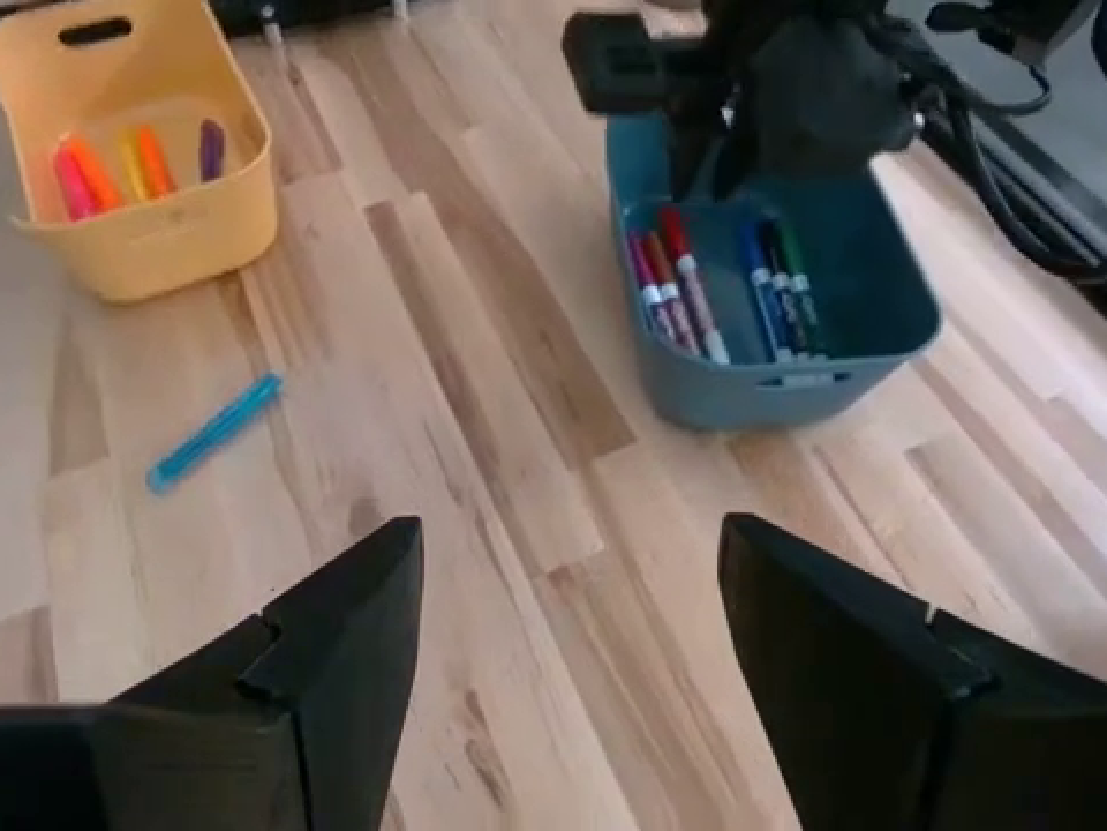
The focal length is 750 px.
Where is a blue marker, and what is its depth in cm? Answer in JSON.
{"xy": [222, 428], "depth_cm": 40.7}
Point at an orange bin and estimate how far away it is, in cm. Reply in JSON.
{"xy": [98, 68], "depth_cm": 51.0}
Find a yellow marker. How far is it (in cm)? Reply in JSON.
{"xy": [123, 141], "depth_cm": 52.2}
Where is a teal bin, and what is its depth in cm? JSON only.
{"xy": [755, 393], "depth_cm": 36.9}
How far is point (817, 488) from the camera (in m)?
0.404
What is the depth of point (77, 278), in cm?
43.2
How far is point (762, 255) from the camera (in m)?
0.479
